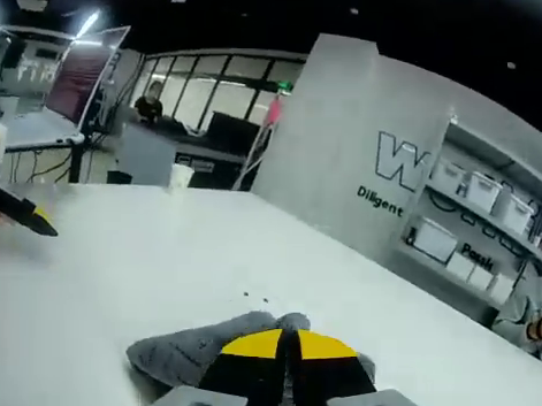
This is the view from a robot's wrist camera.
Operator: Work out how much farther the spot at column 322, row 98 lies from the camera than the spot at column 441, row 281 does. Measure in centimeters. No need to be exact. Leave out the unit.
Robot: 64
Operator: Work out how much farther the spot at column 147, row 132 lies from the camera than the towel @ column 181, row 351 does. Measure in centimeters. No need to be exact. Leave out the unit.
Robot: 198
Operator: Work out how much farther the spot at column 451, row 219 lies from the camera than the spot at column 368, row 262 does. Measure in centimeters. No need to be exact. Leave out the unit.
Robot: 115
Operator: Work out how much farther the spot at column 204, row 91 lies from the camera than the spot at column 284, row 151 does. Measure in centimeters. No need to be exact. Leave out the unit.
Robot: 166
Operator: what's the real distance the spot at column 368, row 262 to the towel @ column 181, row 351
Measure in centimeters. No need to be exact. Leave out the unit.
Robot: 75
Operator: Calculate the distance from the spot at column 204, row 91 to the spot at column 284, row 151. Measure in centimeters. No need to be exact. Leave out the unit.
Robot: 279
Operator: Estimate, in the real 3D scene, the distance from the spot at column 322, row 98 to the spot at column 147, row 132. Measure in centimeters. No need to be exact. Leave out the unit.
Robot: 192
